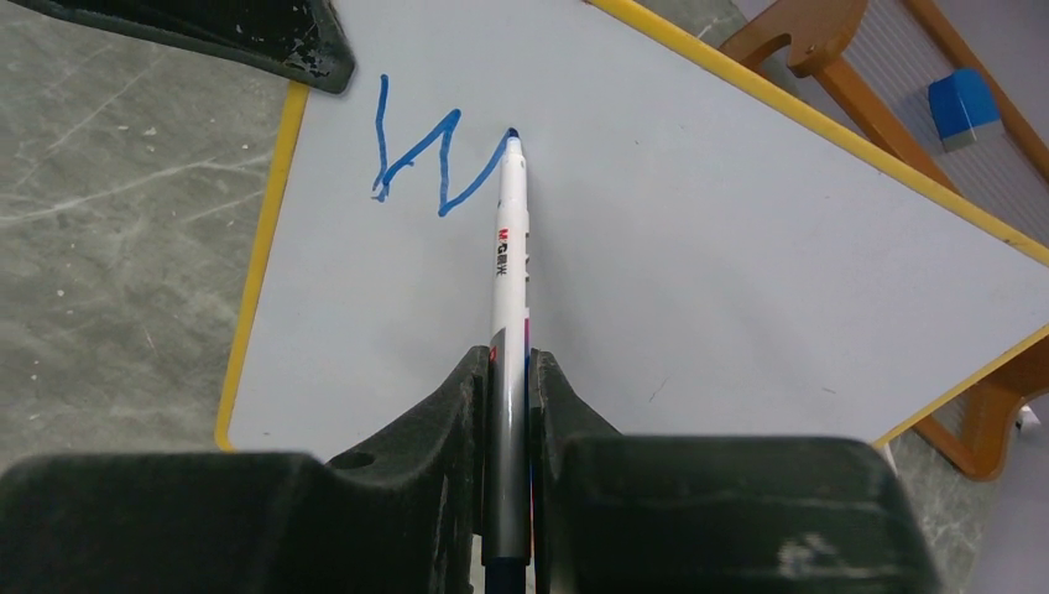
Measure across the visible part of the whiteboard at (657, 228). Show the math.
Physical size ≈ 27.1 cm
Endpoints: (276, 228), (977, 228)
Size in pixels = 977 - 276 = 701 px
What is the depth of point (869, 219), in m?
0.208
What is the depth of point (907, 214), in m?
0.208
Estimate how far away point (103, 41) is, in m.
0.307
